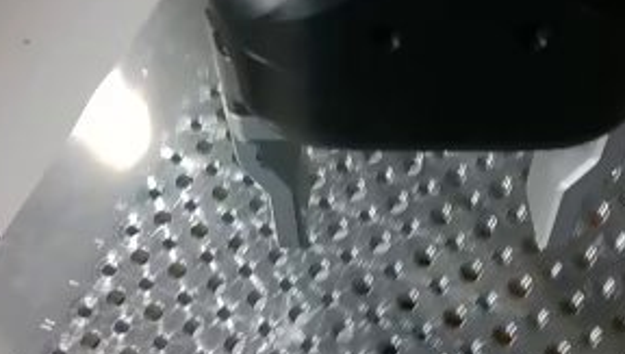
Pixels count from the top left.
Report the depth value at pixel (x=356, y=276). Write numbers in words. Answer: Twenty-seven centimetres
What's the length of the vector from pixel (x=534, y=307) to pixel (x=356, y=276)? Write numbers in words. Answer: Seven centimetres
What's the z-distance of pixel (x=222, y=196) from the camera? Write numbers in words. Answer: Thirty-one centimetres
Check which of pixel (x=187, y=133) and pixel (x=40, y=18) is farther from the camera. Answer: Pixel (x=40, y=18)
what depth is pixel (x=94, y=29) at
Write numbers in words. Answer: One hundred forty-six centimetres
Which is nearest the camera out of pixel (x=77, y=83) and pixel (x=534, y=307)? Answer: Pixel (x=534, y=307)
